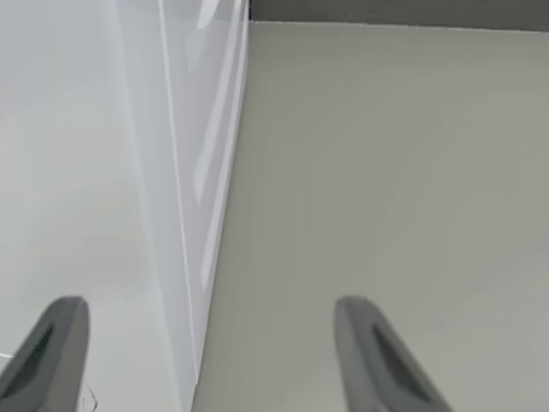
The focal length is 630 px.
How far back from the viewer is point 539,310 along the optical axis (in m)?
0.557

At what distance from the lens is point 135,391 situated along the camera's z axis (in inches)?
14.79

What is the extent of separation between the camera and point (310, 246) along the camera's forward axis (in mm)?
598

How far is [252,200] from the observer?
636 millimetres

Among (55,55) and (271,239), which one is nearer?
(55,55)

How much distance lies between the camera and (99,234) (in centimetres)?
26.3

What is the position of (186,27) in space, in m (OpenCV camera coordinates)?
(-0.043, -0.086, 0.310)

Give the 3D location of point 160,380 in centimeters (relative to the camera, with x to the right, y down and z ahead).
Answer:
(-6.9, 10.6, 36.6)

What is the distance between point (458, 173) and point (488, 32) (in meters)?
0.261

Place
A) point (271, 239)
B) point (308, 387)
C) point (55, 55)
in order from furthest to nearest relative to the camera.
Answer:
point (271, 239) > point (308, 387) > point (55, 55)

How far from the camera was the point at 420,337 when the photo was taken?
21.05 inches

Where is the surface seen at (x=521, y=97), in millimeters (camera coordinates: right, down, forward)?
(275, -120, 755)

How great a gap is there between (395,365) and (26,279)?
239mm

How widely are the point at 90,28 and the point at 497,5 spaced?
728 millimetres

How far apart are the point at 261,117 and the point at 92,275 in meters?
0.464

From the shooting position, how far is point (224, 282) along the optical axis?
565 mm

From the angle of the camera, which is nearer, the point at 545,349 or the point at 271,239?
the point at 545,349

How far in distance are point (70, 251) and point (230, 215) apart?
13.95 inches

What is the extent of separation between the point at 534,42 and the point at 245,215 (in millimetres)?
450

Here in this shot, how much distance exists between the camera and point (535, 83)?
30.35 inches

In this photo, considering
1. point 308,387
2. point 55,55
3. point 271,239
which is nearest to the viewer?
point 55,55

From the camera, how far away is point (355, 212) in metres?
0.630
